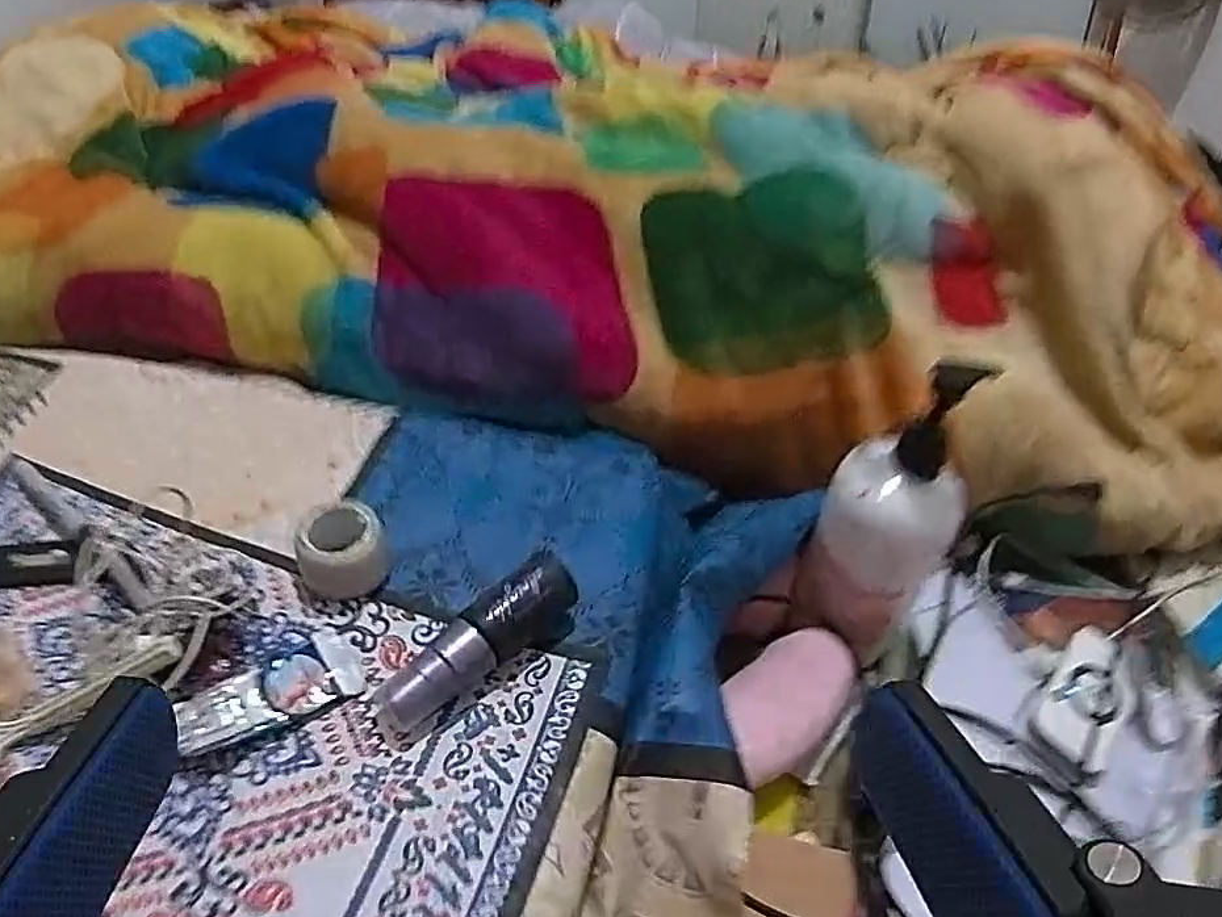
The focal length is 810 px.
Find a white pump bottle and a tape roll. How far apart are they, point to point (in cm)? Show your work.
White pump bottle: pixel (891, 503), depth ≈ 35.8 cm
Tape roll: pixel (342, 545), depth ≈ 33.8 cm
Offset across the image ≈ 25.4 cm
Depth offset = 35.8 - 33.8 = 2.0 cm
Total distance = sqrt(offset across the image^2 + depth offset^2) = sqrt(25.4^2 + 2.0^2) = 25.5 cm
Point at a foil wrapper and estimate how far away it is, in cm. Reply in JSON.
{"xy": [273, 707], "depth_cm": 28.8}
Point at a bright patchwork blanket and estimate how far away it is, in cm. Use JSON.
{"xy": [536, 254], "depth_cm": 45.2}
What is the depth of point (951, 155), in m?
0.512
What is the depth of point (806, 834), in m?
0.357
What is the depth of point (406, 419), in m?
0.415
